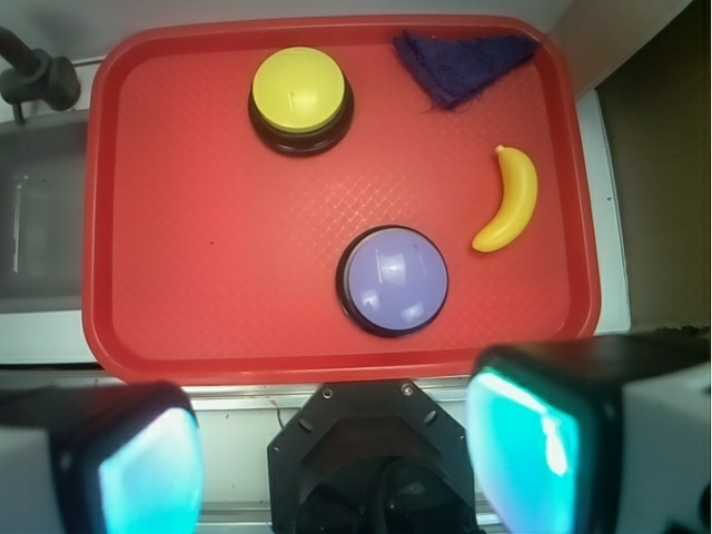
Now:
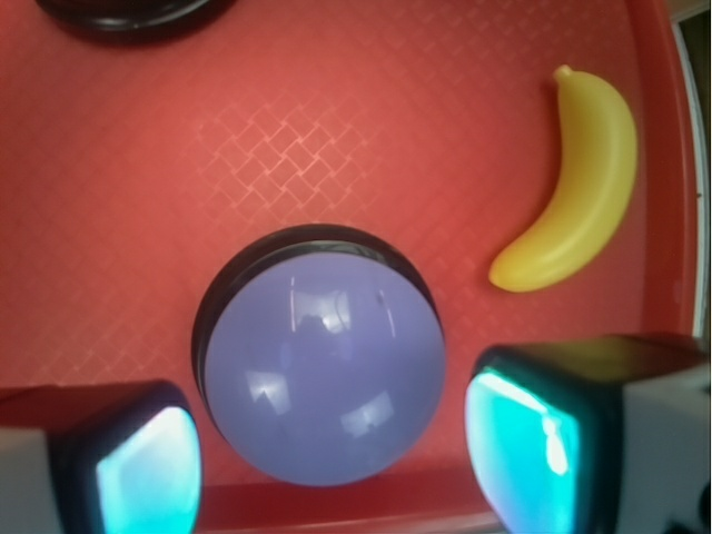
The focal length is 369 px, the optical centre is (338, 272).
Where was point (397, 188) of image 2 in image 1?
[422, 209]
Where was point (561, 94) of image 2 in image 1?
[499, 158]
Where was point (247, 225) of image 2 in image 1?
[355, 229]
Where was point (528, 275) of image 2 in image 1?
[487, 242]
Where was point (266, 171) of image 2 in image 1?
[363, 205]
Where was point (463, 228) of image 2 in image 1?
[456, 225]
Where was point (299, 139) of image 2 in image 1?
[376, 191]
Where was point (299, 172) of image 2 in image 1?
[377, 205]
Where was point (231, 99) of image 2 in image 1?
[346, 176]
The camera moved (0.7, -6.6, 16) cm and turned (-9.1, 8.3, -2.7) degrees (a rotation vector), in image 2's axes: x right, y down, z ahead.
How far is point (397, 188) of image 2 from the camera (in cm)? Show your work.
Match in image 1: (422, 209)
Lens distortion: small
With the camera's turn undone = (422, 209) rotated by (9.1, -8.3, 2.7) degrees = (374, 152)
Shift in y = 152 - 188 = -36 px
Pixels from centre = 152 - 272 = -120 px
Depth = (focal length * move down - pixels from centre * move ahead) / shift = (369 * (-6.6) - (-120) * 16) / (-36) = (-2435.4 - (-1920)) / (-36) = -515.4 / (-36) = 14.3 cm
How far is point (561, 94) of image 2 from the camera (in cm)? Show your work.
Match in image 1: (499, 158)
Lens distortion: too large to triangulate
Depth by eye ~ 13.7 cm
